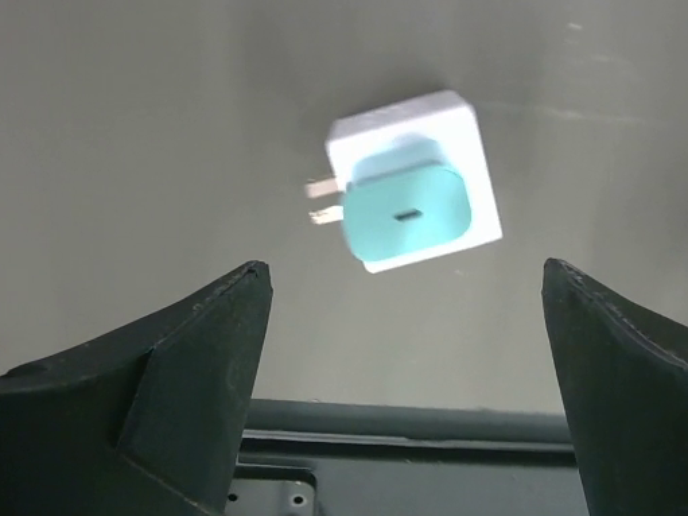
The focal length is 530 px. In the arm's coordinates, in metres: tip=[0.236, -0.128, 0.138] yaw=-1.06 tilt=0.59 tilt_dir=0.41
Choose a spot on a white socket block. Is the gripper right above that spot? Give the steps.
White socket block: pixel (440, 117)
Where the gripper would land: (400, 241)
Error right in the picture ~ 0.018 m
Error up in the picture ~ 0.036 m
Picture right, in the arm's axes = (cos(yaw), sin(yaw)) = (cos(-1.06), sin(-1.06)) = (0.489, -0.872)
Picture up, in the arm's axes = (-sin(yaw), cos(yaw)) = (0.872, 0.489)
Move = error right * picture right + error up * picture up = 0.018 * (0.489, -0.872) + 0.036 * (0.872, 0.489) = (0.040, 0.002) m
New position = tip + move = (0.236, -0.128) + (0.040, 0.002) = (0.276, -0.126) m
Length of the move = sqrt(0.040**2 + 0.002**2) = 0.040 m
Lined up (within 0.02 m)? 0.040 >= 0.02, so no
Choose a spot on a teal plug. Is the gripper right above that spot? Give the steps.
Teal plug: pixel (404, 212)
Where the gripper would land: (400, 241)
Error right in the picture ~ 0.001 m
Error up in the picture ~ 0.010 m
Picture right, in the arm's axes = (cos(yaw), sin(yaw)) = (cos(-1.06), sin(-1.06)) = (0.489, -0.872)
Picture up, in the arm's axes = (-sin(yaw), cos(yaw)) = (0.872, 0.489)
Move = error right * picture right + error up * picture up = 0.001 * (0.489, -0.872) + 0.010 * (0.872, 0.489) = (0.009, 0.004) m
New position = tip + move = (0.236, -0.128) + (0.009, 0.004) = (0.245, -0.124) m
Length of the move = sqrt(0.009**2 + 0.004**2) = 0.010 m
Lined up (within 0.02 m)? 0.010 < 0.02, so yes
